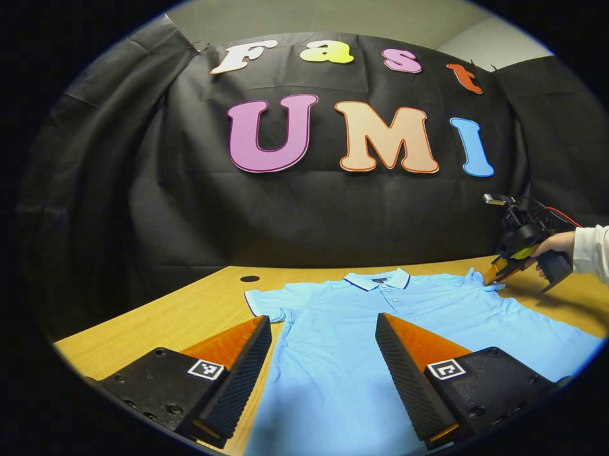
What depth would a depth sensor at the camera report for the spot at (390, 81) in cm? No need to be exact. ~60 centimeters
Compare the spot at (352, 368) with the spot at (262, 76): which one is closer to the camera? the spot at (352, 368)
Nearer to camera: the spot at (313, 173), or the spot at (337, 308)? the spot at (337, 308)
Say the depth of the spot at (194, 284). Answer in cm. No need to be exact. ~49 centimeters
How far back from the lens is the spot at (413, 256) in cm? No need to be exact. ~64 centimeters
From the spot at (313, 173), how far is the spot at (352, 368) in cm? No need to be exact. ~60 centimeters
